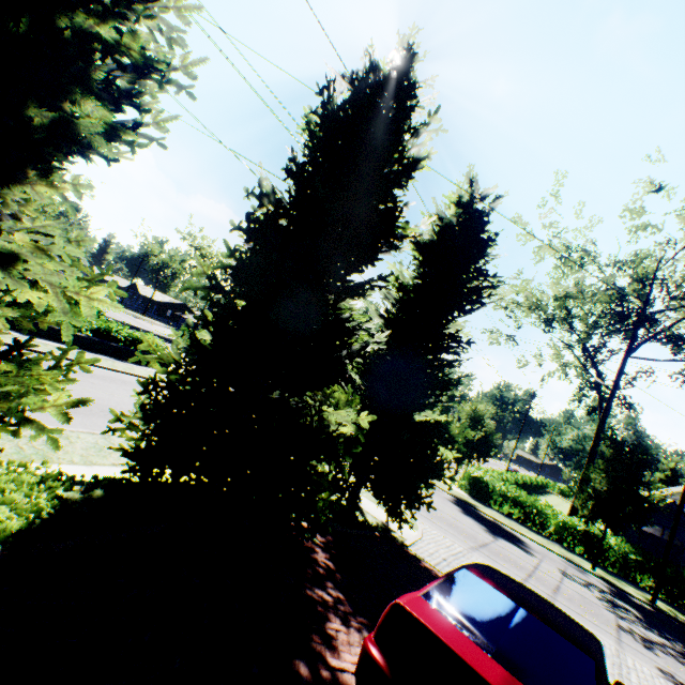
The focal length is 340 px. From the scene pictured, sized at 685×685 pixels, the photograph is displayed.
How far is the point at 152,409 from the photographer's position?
17.3 feet

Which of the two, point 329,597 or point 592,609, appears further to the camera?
point 592,609

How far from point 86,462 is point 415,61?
11543mm

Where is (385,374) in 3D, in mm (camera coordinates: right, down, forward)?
(1245, 907, 9836)

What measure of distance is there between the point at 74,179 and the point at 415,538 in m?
12.8

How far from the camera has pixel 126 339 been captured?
2130 cm

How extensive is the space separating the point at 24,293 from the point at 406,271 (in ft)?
32.2

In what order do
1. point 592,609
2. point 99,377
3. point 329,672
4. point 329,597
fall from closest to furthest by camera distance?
1. point 329,672
2. point 329,597
3. point 592,609
4. point 99,377

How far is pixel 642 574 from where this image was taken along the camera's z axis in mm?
18500

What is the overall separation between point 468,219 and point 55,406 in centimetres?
1087

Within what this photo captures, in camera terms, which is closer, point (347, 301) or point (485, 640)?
point (485, 640)

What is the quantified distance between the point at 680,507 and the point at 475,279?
16697mm

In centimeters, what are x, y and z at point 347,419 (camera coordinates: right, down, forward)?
(10, 164, 732)

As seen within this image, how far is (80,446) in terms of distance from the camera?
8375mm

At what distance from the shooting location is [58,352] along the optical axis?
16.1 m

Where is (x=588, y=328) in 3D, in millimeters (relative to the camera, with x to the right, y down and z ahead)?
(19857, -1168, 27688)

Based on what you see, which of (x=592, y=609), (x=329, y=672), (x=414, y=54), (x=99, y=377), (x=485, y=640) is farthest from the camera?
(x=99, y=377)

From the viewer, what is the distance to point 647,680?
8711 mm

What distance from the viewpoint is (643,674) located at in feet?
29.3

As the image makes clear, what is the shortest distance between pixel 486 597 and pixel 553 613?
2.72 feet

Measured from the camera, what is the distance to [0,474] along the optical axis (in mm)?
4074

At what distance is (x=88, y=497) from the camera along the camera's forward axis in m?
4.39

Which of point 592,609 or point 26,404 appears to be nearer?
point 26,404
